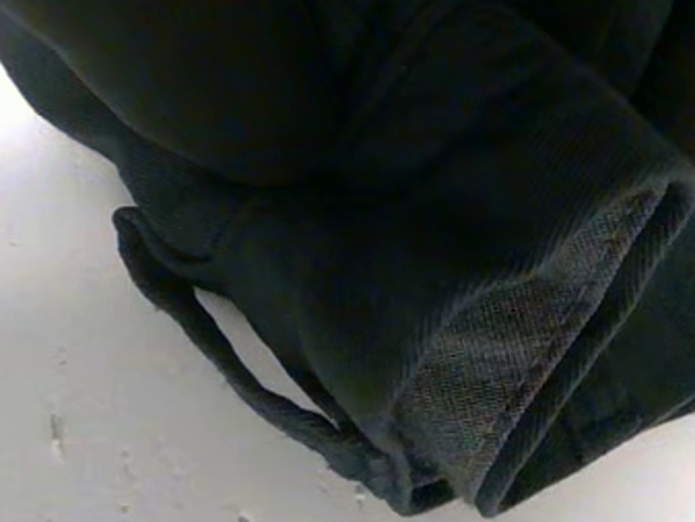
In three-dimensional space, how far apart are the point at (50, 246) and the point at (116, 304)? Straight line: 1.2 centimetres.
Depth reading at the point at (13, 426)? 11.3 centimetres or so.
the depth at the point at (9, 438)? Roughly 11.3 centimetres from the viewpoint.
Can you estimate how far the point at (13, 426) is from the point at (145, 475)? roughly 1.9 centimetres
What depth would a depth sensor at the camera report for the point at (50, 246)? That's 11.6 centimetres.
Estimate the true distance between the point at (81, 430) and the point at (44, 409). 0.6 centimetres
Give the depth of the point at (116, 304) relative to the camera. It's roughly 11.6 centimetres from the lens.
